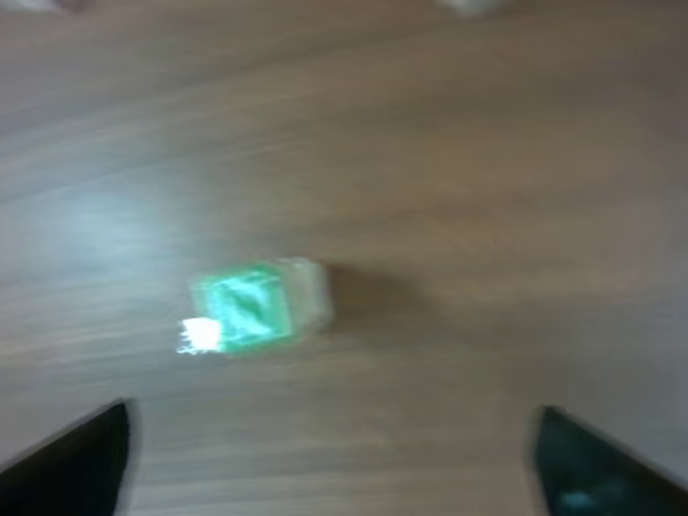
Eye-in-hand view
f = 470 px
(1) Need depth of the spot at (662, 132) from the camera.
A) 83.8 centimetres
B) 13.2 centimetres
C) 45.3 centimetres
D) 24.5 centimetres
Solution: D)
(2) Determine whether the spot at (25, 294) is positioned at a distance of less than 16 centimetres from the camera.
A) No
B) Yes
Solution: A)
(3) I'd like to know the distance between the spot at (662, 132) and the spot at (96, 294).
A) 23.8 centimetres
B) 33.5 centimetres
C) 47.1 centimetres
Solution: B)
